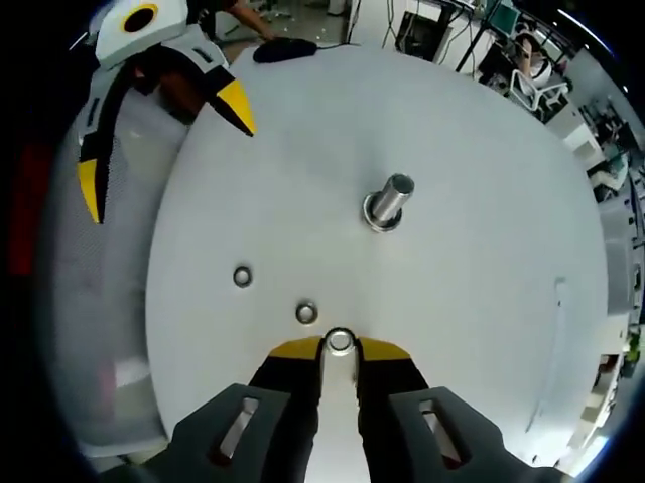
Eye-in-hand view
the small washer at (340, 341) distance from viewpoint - 11.7 centimeters.
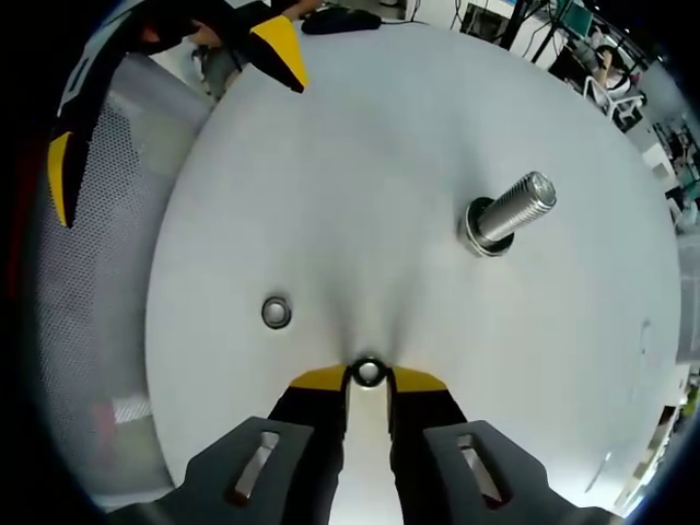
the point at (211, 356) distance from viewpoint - 12.0 centimeters.
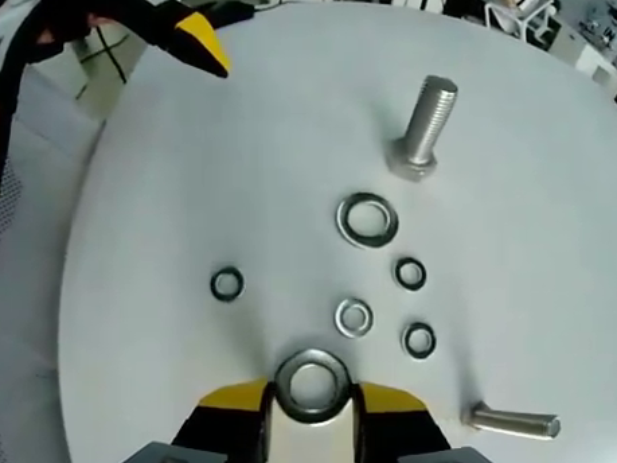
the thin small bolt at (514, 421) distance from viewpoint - 7.2 centimeters.
